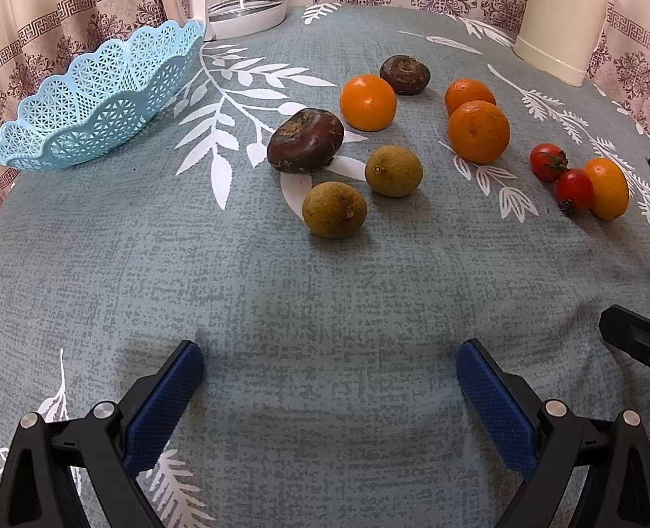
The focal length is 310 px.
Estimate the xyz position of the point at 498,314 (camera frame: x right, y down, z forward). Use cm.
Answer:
(7.3, 2.2, 11.6)

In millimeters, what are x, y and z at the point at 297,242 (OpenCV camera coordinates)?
(-12, -10, 140)

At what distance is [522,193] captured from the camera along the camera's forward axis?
0.157 meters

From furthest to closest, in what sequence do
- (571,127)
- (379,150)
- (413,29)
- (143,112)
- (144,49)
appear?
(413,29) → (144,49) → (571,127) → (143,112) → (379,150)

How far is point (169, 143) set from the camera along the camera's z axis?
0.194 metres

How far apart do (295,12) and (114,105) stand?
42.3 centimetres

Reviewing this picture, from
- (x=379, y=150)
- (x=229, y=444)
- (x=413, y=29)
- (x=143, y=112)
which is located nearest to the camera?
(x=229, y=444)

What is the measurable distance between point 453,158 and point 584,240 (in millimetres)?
98

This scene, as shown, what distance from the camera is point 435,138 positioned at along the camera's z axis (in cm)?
18.7

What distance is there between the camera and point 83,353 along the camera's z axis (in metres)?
0.107

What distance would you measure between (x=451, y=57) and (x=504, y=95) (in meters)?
0.086

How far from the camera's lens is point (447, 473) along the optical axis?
0.086m

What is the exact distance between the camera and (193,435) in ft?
0.309

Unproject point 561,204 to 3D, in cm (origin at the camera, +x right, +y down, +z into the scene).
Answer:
(14.5, -3.6, 15.0)

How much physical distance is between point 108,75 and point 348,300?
1.126 feet

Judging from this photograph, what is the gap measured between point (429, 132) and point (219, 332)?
0.178 metres

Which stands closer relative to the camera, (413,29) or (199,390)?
(199,390)

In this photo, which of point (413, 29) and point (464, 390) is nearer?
point (464, 390)

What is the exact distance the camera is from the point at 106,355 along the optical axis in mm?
108

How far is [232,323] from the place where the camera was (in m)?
0.118

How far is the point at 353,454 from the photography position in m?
0.092

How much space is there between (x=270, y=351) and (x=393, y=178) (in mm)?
97
